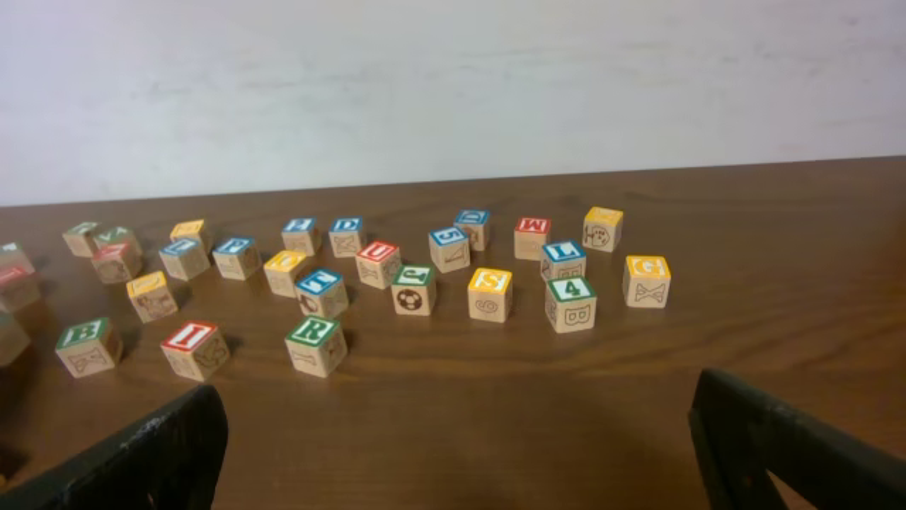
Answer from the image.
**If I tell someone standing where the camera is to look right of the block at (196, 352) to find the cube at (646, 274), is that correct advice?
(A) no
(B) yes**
B

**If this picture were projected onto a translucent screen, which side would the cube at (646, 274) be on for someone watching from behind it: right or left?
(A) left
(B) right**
A

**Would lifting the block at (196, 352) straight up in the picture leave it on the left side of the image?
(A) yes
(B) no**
A

